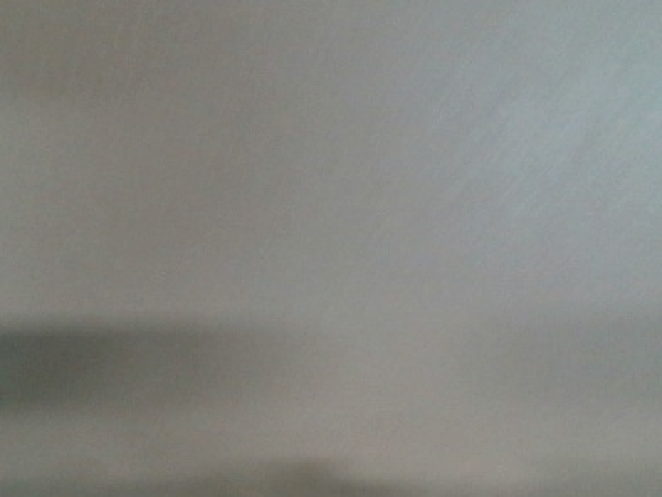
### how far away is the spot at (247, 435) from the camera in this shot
23.0 centimeters.

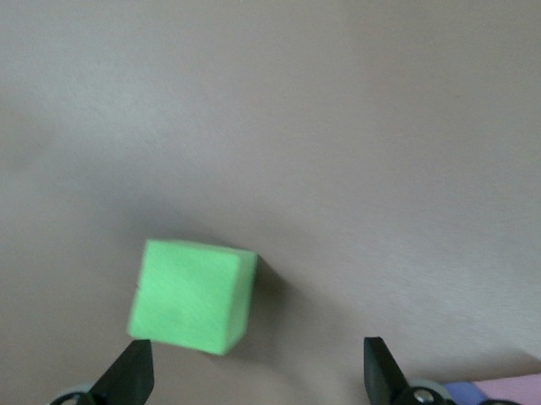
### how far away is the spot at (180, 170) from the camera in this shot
28.8 centimeters.

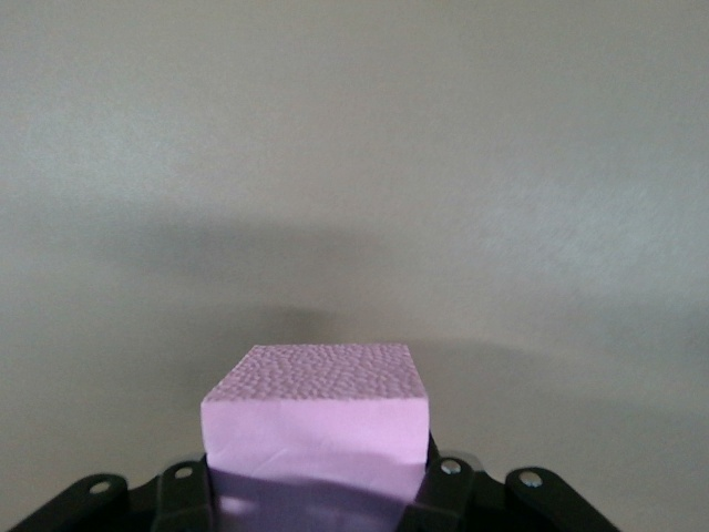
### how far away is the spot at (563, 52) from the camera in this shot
22.2 centimeters.

